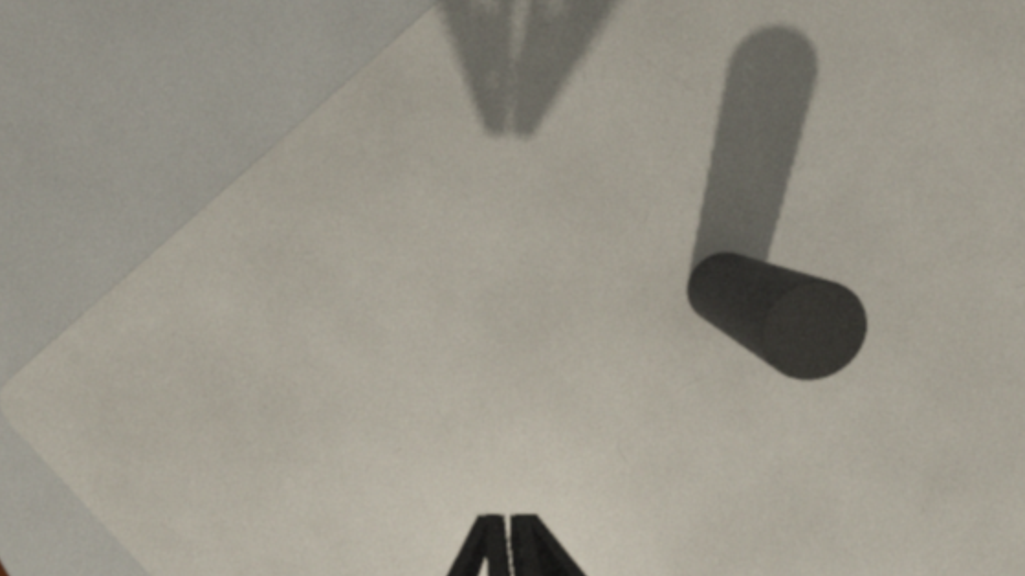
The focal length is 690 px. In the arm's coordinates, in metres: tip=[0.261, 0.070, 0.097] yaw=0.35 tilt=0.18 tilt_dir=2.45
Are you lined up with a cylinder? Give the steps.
Cylinder: pixel (780, 314)
Where the gripper would land: (513, 390)
Gap right in the picture ≈ 0.064 m
Gap up in the picture ≈ 0.042 m
Picture right, in the arm's axes = (cos(yaw), sin(yaw)) = (cos(0.35), sin(0.35)) = (0.939, 0.343)
Picture up, in the arm's axes = (-sin(yaw), cos(yaw)) = (-0.343, 0.939)
Move = gap right * picture right + gap up * picture up = 0.064 * (0.939, 0.343) + 0.042 * (-0.343, 0.939) = (0.046, 0.061) m
New position = tip + move = (0.261, 0.070) + (0.046, 0.061) = (0.307, 0.131) m
Distance to move = sqrt(0.046^2 + 0.061^2) = 0.076 m
Lined up (within 0.02 m)? 0.076 >= 0.02, so no
